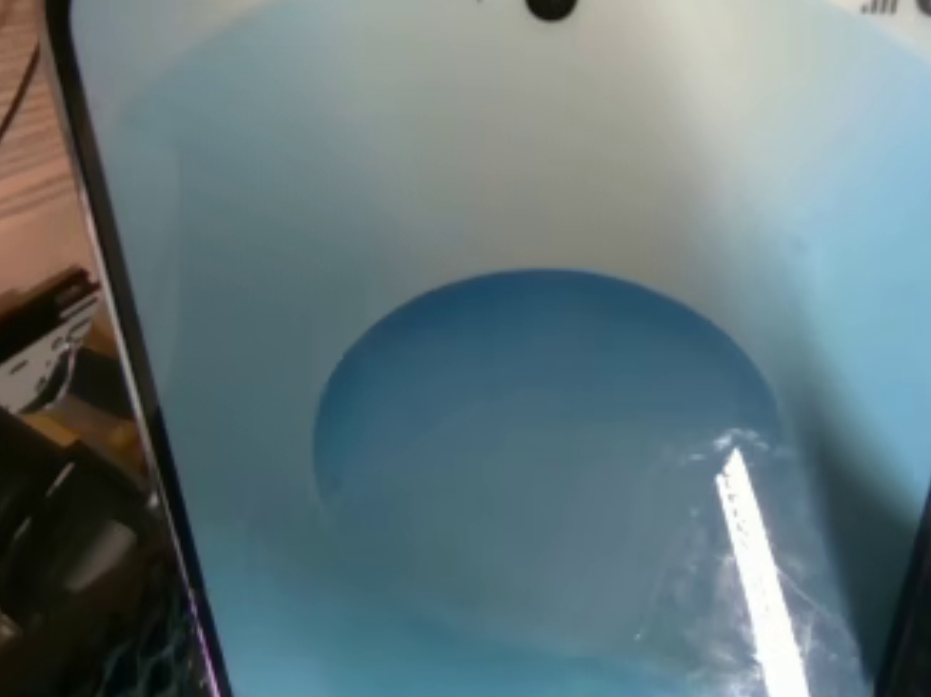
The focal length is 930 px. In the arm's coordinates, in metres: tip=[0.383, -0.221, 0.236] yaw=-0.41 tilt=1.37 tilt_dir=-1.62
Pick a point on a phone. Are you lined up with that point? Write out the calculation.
Phone: pixel (564, 172)
Where the gripper would land if lowered straight down: (540, 587)
Offset right in the picture ≈ 0.036 m
Offset up in the picture ≈ 0.024 m
Picture right, in the arm's axes = (cos(yaw), sin(yaw)) = (cos(-0.41), sin(-0.41)) = (0.917, -0.399)
Picture up, in the arm's axes = (-sin(yaw), cos(yaw)) = (0.399, 0.917)
Move = offset right * picture right + offset up * picture up = 0.036 * (0.917, -0.399) + 0.024 * (0.399, 0.917) = (0.043, 0.008) m
Goal = tip + move = (0.383, -0.221) + (0.043, 0.008) = (0.426, -0.213) m
Distance to move = sqrt(0.043^2 + 0.008^2) = 0.044 m
Lined up (within 0.02 m)? 0.044 >= 0.02, so no
